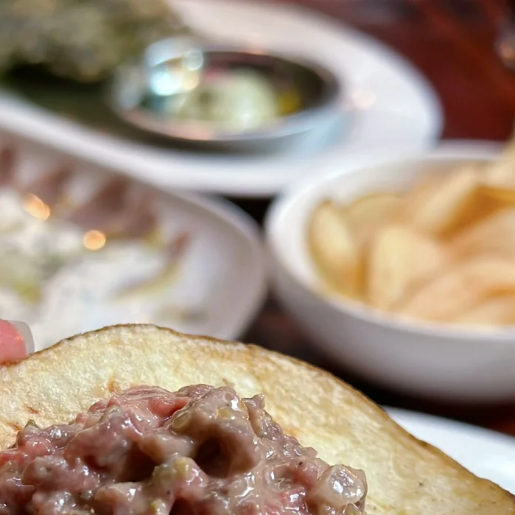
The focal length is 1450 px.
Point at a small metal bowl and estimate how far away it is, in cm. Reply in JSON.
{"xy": [203, 66], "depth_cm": 50.7}
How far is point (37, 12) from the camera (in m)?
0.506
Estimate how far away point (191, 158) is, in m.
0.445
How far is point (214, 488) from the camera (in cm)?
18.7
